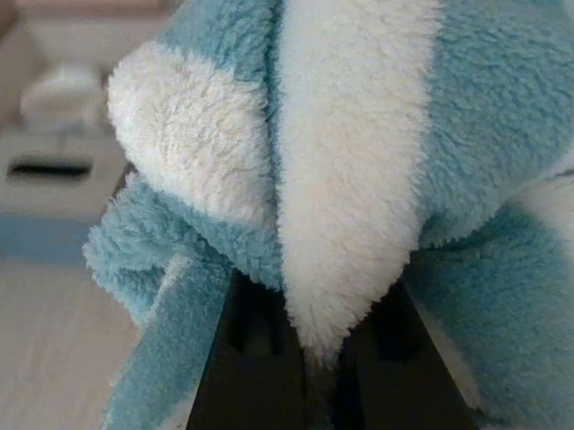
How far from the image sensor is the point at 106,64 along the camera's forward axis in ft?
1.792

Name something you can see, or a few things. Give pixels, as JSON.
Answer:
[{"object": "cloth", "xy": [351, 144]}]

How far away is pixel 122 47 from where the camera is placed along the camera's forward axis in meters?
0.544

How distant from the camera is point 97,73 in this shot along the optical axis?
0.531 m

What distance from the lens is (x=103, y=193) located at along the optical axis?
41.4 cm
